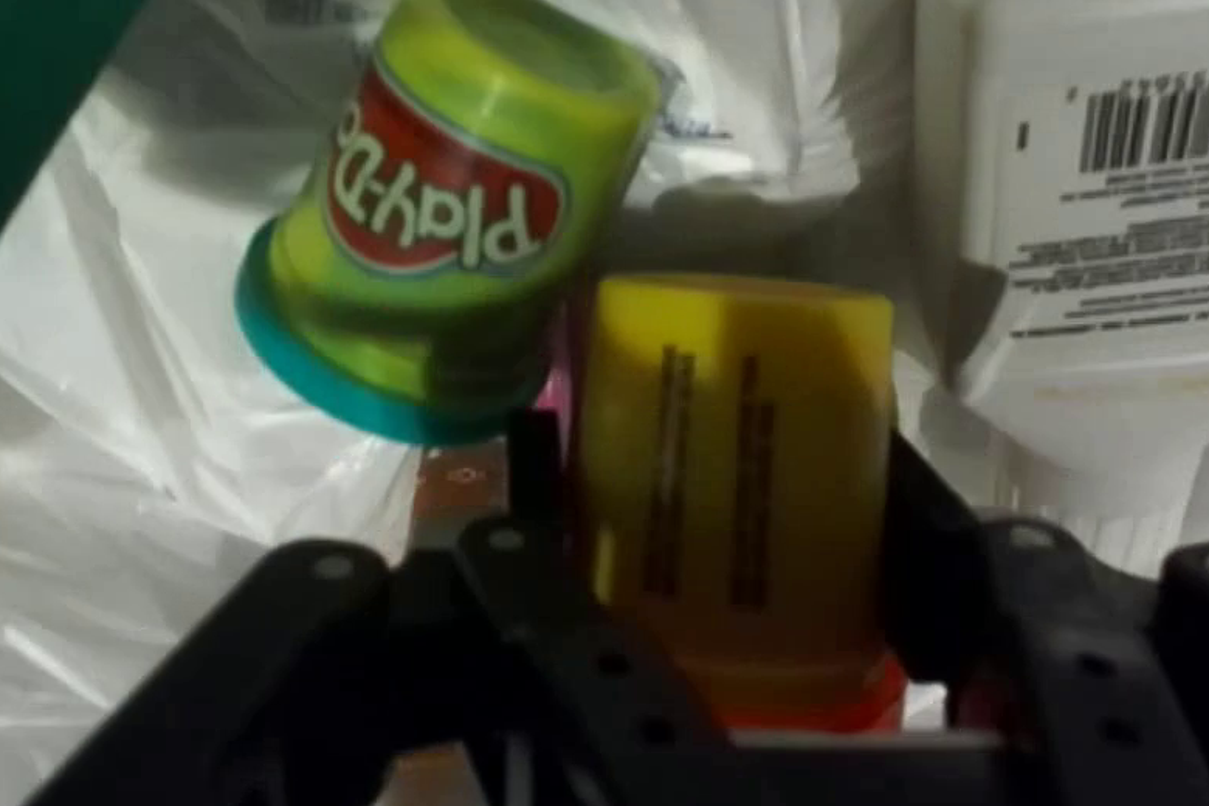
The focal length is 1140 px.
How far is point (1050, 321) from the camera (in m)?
0.159
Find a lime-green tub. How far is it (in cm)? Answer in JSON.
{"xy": [465, 196], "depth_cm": 14.4}
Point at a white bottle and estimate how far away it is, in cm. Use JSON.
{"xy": [1186, 180], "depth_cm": 14.3}
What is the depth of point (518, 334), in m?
0.159
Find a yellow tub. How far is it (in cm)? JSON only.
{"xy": [737, 413], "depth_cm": 13.9}
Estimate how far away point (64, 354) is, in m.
0.228
